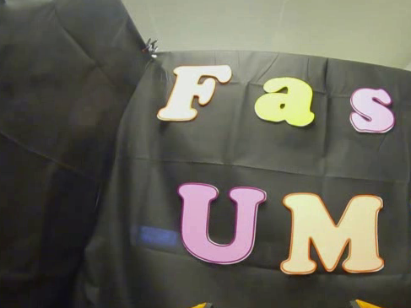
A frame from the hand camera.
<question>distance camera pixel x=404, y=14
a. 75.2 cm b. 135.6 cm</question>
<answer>b</answer>
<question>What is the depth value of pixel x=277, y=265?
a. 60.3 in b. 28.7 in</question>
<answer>b</answer>
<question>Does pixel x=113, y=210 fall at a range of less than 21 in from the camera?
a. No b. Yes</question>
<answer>a</answer>
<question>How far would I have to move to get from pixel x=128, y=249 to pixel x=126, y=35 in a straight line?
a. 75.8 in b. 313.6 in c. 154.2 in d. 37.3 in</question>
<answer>d</answer>
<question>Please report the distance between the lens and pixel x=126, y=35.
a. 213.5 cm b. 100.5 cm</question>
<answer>b</answer>
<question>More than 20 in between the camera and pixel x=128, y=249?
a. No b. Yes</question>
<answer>b</answer>
